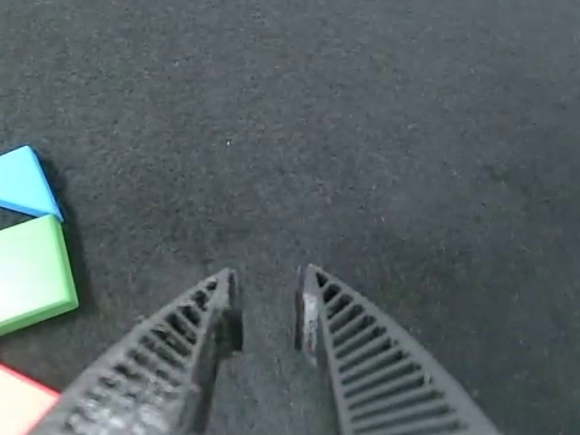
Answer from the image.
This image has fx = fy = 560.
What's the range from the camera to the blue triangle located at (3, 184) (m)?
0.203 metres
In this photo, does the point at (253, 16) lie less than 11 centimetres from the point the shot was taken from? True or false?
false
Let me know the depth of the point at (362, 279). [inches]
7.4 inches
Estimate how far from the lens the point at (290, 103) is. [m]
0.221 metres
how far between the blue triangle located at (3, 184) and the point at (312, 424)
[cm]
13.8 centimetres
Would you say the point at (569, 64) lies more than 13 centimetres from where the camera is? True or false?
true
